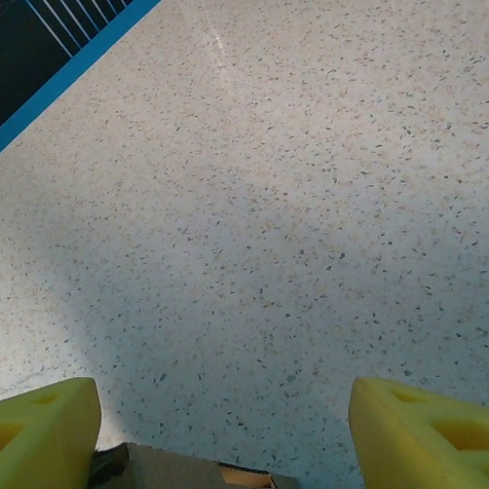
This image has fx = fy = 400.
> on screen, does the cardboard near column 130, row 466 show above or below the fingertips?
below
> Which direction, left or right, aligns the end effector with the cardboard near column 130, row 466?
left
